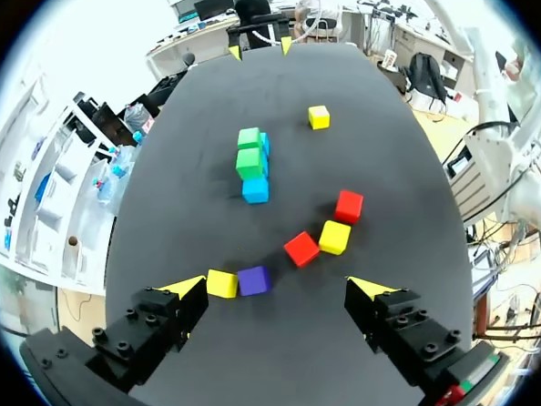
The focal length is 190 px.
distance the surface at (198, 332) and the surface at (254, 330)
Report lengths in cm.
8.5
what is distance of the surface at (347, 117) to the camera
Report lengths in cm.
32.9
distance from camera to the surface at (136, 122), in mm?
1497
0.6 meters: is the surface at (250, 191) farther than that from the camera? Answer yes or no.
No
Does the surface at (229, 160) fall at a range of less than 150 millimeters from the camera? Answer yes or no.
No
